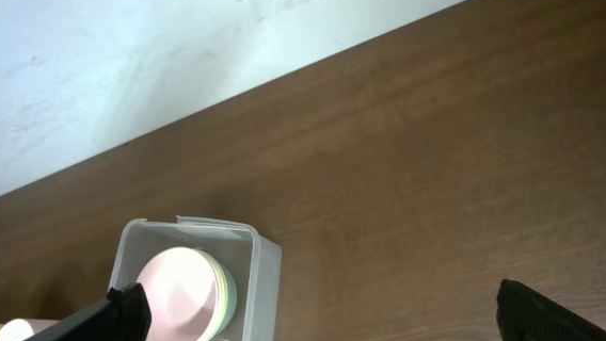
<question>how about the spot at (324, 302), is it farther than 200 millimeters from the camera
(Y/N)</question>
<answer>Y</answer>
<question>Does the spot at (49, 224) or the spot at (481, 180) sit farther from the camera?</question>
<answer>The spot at (49, 224)</answer>
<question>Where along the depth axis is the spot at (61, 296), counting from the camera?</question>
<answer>556 millimeters</answer>
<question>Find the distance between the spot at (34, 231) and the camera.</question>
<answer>625 millimeters</answer>
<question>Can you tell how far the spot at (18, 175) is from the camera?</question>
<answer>646 millimeters</answer>
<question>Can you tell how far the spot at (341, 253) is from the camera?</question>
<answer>430 millimeters</answer>
